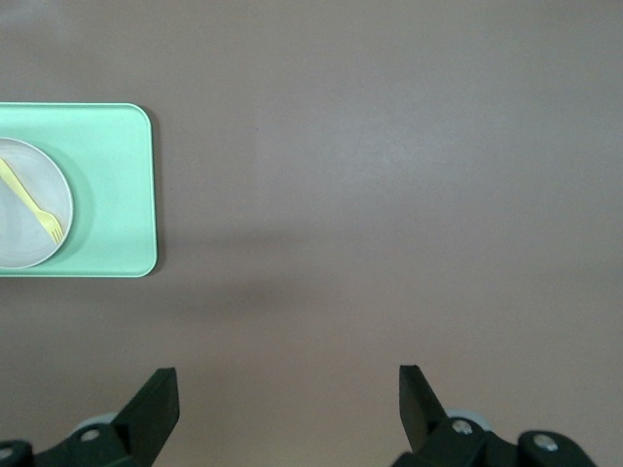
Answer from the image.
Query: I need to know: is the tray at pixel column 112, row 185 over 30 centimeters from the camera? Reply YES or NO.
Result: YES
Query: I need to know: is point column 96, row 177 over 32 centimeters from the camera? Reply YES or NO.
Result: YES
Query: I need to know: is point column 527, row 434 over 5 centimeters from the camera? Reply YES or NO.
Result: YES
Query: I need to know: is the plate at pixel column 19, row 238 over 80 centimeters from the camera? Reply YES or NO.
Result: NO
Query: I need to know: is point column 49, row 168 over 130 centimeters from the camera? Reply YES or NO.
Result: NO
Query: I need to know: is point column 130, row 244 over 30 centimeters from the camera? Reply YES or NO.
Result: YES
